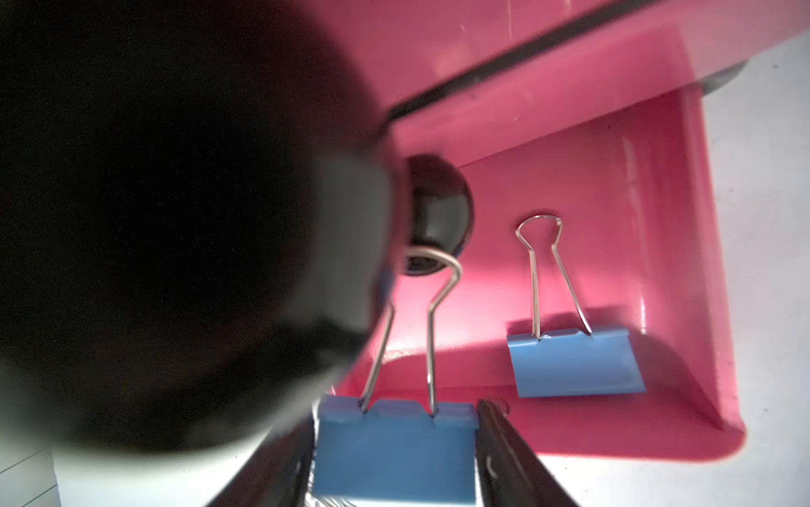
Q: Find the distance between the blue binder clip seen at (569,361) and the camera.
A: 13.8cm
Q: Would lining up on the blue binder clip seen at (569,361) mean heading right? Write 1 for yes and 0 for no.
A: 1
